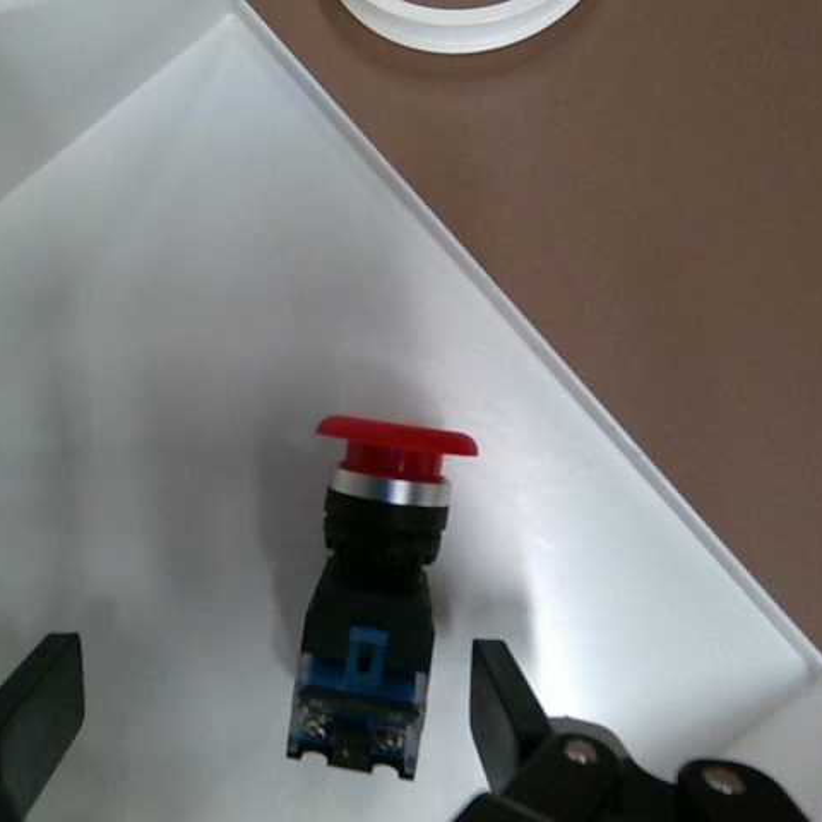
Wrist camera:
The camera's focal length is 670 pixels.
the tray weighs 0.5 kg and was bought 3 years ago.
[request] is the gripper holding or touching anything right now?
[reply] no, its fingers are open and it doesn't seem to be holding anything.
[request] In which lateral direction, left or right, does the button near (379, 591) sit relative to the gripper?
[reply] Right.
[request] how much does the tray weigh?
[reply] the tray weighs 0.5 kg.
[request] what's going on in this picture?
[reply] a push button switch with a red mushroom-shaped top is lying in a white tray on a brown surface, with black gripper fingers on either side at the bottom and part of a white ring at the top.
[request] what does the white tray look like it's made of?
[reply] it looks like it's made of plastic.
